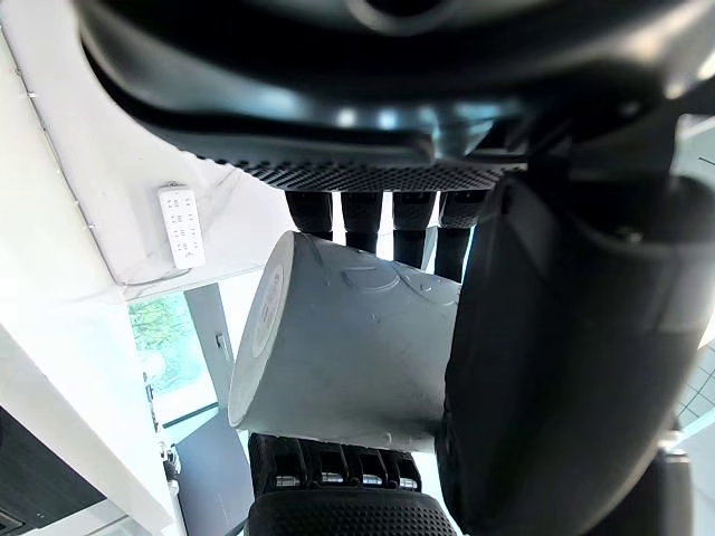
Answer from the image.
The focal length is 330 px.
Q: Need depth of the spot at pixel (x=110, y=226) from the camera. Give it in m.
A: ~0.735 m.
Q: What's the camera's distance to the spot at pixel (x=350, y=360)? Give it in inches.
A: ~3.4 in.
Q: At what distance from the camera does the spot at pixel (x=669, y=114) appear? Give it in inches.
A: ~1.8 in.
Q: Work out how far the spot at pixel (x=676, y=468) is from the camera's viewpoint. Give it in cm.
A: ~6.0 cm.
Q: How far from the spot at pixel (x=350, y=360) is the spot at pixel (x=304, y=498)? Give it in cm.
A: ~7.0 cm.
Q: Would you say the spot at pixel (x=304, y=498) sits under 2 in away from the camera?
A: No.
